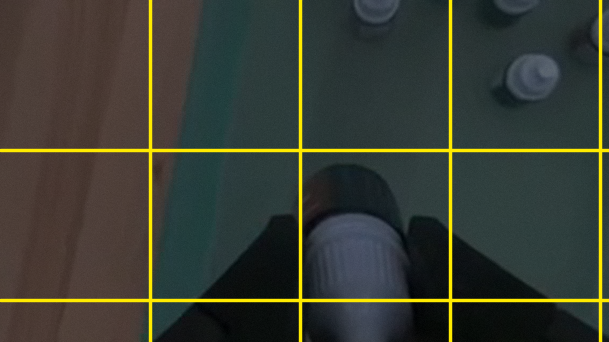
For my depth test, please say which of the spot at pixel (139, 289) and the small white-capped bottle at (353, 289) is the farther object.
Comparing the spot at pixel (139, 289) with the small white-capped bottle at (353, 289), the object at greater depth is the spot at pixel (139, 289).
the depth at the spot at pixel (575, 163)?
In camera coordinates, the spot at pixel (575, 163) has a depth of 303mm.
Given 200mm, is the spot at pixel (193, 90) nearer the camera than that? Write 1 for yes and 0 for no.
0
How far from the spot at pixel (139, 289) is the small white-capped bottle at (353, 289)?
The small white-capped bottle at (353, 289) and the spot at pixel (139, 289) sit about 234mm from each other.
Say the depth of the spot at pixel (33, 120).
The spot at pixel (33, 120) has a depth from the camera of 314mm.
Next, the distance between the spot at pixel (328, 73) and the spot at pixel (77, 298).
The direct distance between the spot at pixel (328, 73) and the spot at pixel (77, 298) works out to 151mm.
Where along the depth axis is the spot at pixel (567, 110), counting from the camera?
The spot at pixel (567, 110) appears at a camera distance of 303mm.
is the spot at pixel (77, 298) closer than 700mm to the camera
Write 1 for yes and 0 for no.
1
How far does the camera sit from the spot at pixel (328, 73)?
The camera is separated from the spot at pixel (328, 73) by 308mm.
